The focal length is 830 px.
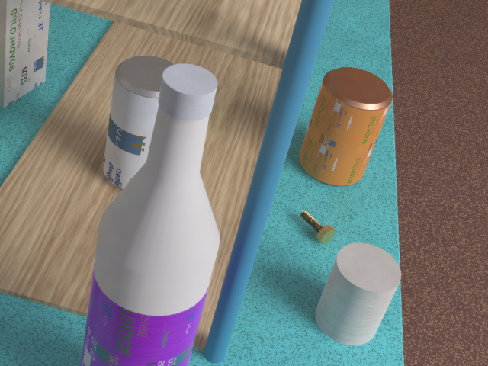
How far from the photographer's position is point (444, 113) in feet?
7.77

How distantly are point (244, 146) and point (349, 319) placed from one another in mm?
270

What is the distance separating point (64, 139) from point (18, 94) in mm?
86

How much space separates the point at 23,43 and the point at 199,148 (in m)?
0.46

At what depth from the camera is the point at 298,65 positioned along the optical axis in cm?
50.2

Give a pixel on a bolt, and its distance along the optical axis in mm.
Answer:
(322, 231), 814 mm

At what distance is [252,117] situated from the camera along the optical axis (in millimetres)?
957

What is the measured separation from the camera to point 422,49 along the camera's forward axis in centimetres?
263.8

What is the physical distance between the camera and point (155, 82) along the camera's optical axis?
0.75 meters

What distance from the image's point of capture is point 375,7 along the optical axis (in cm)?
125.2

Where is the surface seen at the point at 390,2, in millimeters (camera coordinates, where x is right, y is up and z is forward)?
(503, 617, 2852)

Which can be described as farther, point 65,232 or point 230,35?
point 65,232

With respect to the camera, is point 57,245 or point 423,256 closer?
point 57,245

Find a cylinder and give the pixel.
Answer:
(357,293)

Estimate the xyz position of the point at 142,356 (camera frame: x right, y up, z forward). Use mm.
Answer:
(-66, -113, 541)

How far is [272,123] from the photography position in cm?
53.4

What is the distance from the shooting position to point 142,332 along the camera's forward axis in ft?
1.73

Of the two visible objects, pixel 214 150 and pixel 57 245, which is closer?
pixel 57 245

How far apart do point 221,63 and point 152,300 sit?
56.9cm
